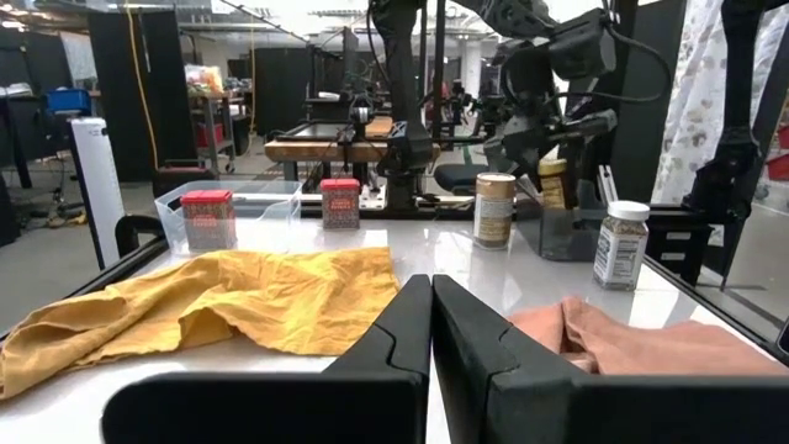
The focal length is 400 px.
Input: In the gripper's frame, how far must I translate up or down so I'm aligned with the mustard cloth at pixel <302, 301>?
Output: Shift 18 cm down.
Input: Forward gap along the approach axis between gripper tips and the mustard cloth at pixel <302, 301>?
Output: 30 cm.
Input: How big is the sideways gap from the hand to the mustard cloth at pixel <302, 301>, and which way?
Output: Probably 12 cm to the left.
